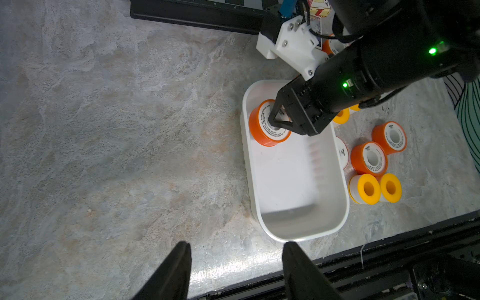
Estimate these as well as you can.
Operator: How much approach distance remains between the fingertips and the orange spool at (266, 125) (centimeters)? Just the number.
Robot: 20.2
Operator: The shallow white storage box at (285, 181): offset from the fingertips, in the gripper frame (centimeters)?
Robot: right by 9.3, down by 10.5 and forward by 20.1
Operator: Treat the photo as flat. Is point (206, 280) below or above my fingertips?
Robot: Below
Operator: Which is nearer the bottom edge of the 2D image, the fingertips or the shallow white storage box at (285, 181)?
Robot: The fingertips
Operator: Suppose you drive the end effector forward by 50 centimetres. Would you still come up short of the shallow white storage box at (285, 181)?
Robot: No
